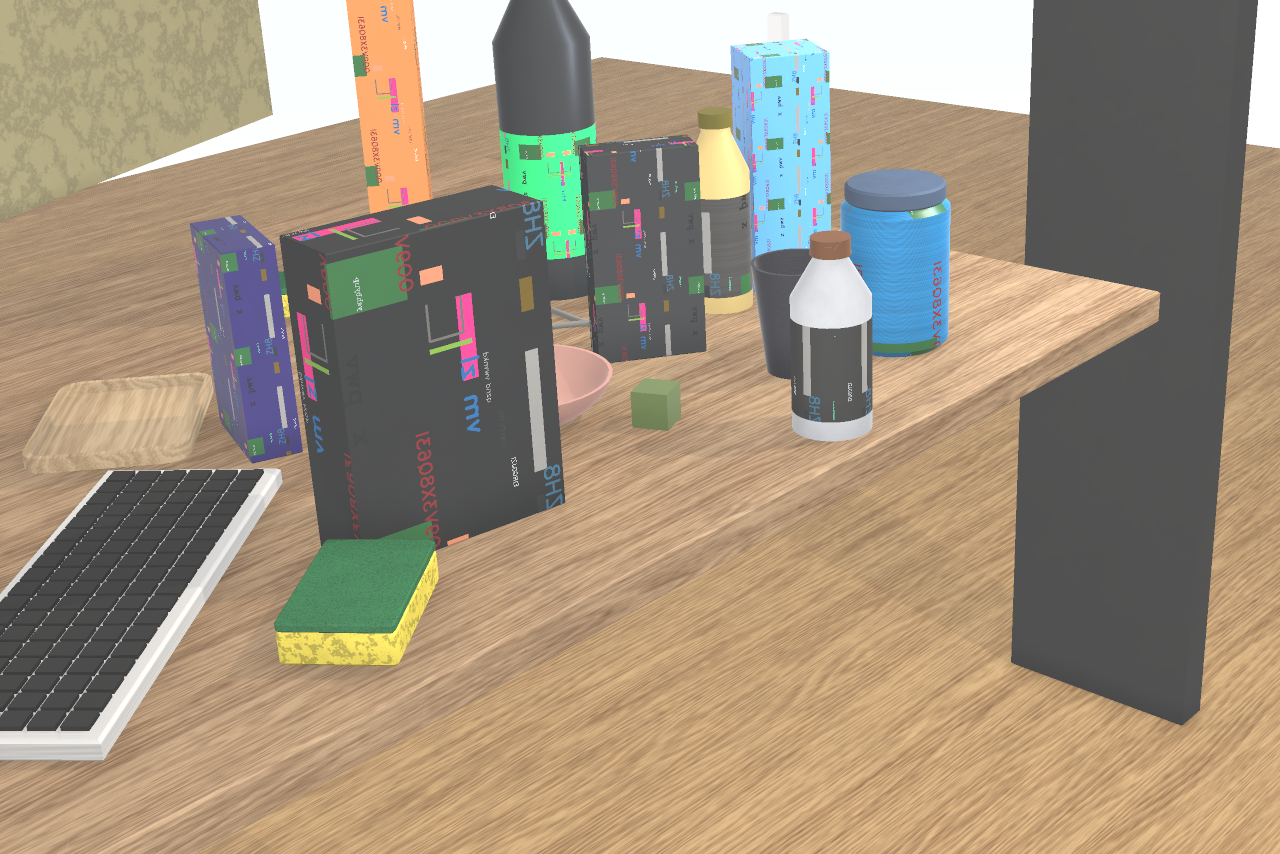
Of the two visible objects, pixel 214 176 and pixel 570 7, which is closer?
pixel 570 7

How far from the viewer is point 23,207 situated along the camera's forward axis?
5.702 metres

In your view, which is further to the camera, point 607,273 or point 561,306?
point 561,306

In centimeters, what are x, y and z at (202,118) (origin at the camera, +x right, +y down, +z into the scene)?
(-160.1, -112.9, 648.4)

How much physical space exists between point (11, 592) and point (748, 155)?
0.768 metres

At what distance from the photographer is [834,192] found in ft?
17.811

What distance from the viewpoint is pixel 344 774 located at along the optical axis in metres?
2.621

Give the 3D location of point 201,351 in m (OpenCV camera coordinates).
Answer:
(-0.386, -0.066, 1.560)

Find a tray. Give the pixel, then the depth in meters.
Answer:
(120, 423), 1.403 meters

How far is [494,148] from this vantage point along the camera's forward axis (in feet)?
20.275

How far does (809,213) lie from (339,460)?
24.77 inches

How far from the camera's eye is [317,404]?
1127 mm

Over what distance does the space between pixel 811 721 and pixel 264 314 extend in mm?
1589

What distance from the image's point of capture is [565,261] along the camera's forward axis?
1.626m

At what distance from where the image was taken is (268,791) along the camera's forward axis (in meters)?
0.949

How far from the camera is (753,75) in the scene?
154.7cm

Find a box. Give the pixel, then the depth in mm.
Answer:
(247, 337), 1288 mm

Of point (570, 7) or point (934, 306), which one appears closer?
point (934, 306)

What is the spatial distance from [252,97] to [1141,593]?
493.4 centimetres
